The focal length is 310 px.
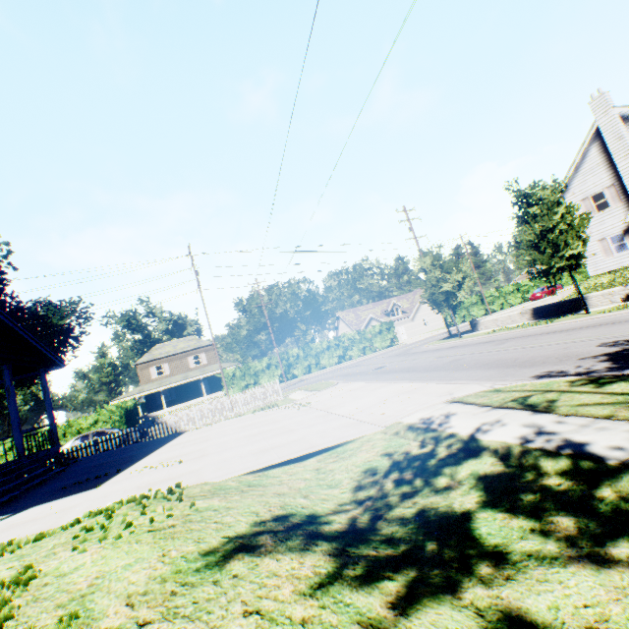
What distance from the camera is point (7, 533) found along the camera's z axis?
228 inches

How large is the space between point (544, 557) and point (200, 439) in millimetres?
10979

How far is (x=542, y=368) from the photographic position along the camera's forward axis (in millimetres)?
8266

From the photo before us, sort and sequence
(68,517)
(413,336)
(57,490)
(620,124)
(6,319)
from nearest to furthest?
(68,517) < (57,490) < (6,319) < (620,124) < (413,336)

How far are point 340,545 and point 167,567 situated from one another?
160cm

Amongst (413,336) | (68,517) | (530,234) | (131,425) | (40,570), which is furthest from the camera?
(413,336)

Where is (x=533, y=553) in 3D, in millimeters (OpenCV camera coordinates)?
(1832, 2005, 2635)

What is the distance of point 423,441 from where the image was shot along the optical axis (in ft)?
18.8

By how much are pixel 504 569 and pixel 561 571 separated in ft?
1.28

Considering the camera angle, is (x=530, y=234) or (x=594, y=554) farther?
(x=530, y=234)

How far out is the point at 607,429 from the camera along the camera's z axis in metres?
4.05

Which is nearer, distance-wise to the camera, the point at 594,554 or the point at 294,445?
the point at 594,554

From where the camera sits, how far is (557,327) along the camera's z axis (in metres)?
14.4

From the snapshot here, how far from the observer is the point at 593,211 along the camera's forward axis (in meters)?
24.8

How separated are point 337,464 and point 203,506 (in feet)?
8.56

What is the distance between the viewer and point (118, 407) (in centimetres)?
3073

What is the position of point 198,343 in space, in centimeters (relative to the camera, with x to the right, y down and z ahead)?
(-1706, 425, 4606)

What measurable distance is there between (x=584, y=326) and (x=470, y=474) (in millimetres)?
12132

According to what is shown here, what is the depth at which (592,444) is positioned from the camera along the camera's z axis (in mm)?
3822

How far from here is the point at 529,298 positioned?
44.5m

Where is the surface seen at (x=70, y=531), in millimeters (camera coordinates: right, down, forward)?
(-3449, 3060, 4441)

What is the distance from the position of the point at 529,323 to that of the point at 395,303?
114ft

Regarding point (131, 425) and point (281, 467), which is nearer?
point (281, 467)
